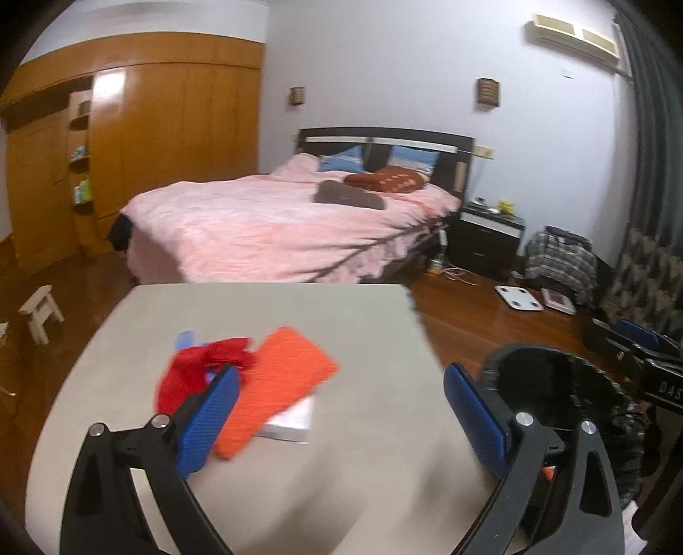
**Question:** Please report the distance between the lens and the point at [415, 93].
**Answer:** about 1.78 m

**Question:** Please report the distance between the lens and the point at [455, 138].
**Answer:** about 1.76 m

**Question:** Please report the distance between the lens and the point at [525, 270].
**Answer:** about 1.64 m

